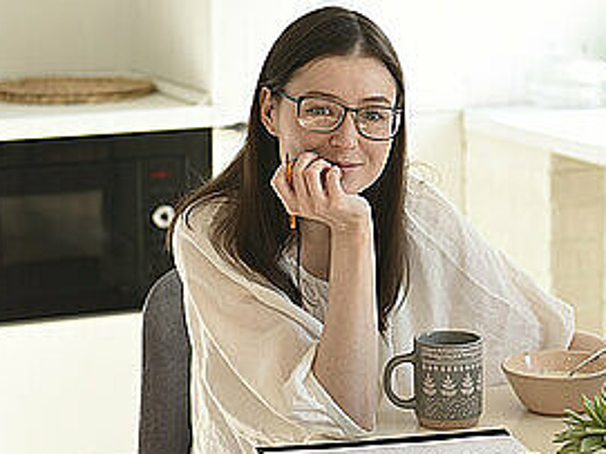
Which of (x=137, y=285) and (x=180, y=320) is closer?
(x=180, y=320)

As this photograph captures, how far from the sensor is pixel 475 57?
4363 mm

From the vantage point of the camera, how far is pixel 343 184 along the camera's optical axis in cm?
230

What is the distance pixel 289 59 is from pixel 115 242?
1.86 metres

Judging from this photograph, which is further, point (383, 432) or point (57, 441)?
point (57, 441)

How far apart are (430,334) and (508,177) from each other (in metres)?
2.08

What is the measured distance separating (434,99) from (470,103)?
10cm

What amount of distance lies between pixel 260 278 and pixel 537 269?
205 centimetres

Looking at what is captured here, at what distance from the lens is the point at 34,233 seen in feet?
13.3

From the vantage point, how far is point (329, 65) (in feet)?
7.63

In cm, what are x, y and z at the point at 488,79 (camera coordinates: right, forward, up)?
(45, 438, 36)

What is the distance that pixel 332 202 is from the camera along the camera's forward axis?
2231 millimetres

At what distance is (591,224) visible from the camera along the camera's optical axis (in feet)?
13.9

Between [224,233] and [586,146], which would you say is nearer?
[224,233]

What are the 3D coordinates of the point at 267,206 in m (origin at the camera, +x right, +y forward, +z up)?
(-0.05, 2.40, 0.03)

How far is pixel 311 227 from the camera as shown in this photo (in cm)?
241

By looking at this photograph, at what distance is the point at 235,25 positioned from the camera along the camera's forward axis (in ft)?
13.6

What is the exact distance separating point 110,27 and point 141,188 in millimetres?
711

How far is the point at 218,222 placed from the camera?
2376 millimetres

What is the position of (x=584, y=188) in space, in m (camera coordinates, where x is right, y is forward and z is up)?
(0.66, 4.20, 0.09)

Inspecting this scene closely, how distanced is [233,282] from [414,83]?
7.00 ft
